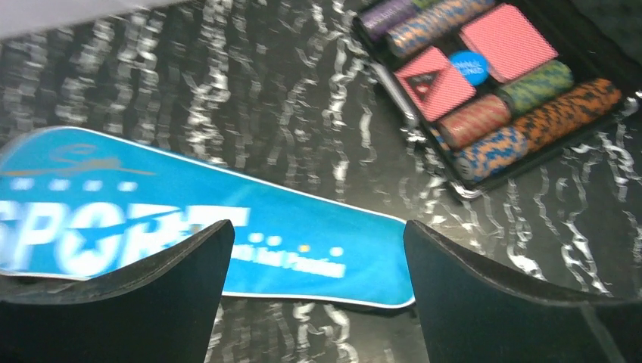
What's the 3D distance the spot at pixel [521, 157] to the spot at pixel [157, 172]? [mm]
472 millimetres
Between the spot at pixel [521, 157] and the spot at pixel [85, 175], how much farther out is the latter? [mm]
137 millimetres
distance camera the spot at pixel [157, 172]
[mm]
472 millimetres
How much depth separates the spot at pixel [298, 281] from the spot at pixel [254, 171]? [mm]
94 millimetres
